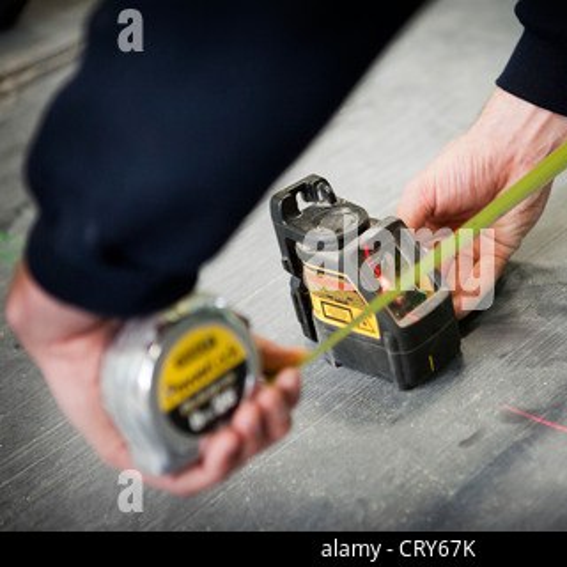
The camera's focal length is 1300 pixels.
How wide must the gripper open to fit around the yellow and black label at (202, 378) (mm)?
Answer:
About 54 mm
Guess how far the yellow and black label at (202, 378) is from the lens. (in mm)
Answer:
About 632 mm
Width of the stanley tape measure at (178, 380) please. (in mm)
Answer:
About 86 mm
